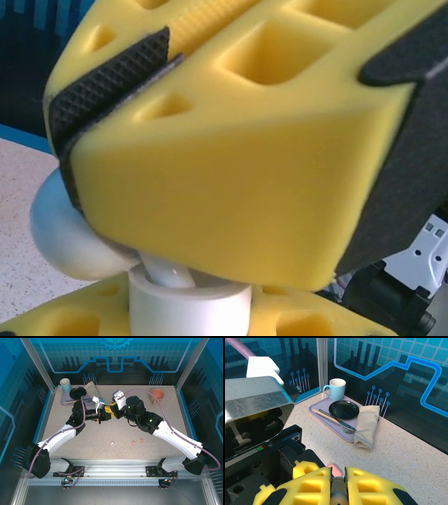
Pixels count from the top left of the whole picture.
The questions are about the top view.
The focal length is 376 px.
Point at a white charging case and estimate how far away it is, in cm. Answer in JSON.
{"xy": [189, 329], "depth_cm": 5.7}
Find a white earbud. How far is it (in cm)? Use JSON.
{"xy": [165, 272], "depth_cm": 5.9}
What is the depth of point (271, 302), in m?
0.070
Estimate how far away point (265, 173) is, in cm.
4.1
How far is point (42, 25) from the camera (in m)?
0.701
